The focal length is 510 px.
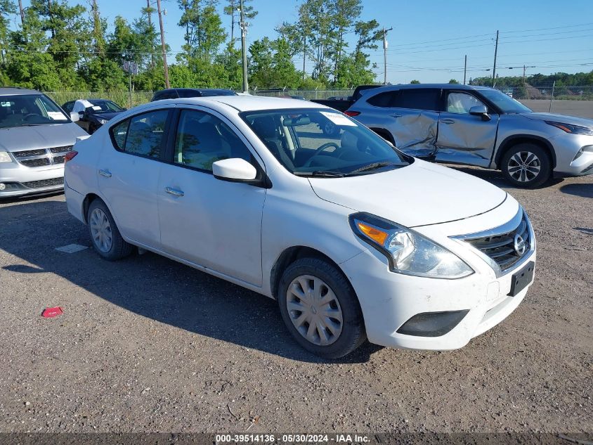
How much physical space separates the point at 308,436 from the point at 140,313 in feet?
6.50

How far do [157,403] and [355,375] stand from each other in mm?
1203

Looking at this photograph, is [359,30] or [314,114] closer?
[314,114]

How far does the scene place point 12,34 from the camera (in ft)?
137

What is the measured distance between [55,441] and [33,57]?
46311mm

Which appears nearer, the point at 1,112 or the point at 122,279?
the point at 122,279

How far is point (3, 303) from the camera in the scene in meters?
4.33

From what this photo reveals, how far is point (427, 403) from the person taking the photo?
2905mm

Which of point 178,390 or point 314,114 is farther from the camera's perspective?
point 314,114

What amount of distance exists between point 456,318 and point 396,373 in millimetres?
558

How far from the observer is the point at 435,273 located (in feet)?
9.45

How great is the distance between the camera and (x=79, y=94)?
3627 cm

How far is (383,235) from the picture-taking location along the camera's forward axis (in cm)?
295

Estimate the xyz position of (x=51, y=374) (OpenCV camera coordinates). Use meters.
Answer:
(-1.57, 0.97, 3.25)

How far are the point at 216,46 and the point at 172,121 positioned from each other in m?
56.8

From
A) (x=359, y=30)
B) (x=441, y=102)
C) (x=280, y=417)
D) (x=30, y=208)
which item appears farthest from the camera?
(x=359, y=30)

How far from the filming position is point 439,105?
9.46 metres

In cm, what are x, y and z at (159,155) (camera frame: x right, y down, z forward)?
(-120, -59, 442)

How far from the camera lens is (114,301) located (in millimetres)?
4304

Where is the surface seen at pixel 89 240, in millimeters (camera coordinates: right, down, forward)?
(-2470, 210, 6057)

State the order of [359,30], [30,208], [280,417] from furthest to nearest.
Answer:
[359,30], [30,208], [280,417]

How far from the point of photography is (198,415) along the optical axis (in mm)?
2816

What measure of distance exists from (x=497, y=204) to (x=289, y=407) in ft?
6.35
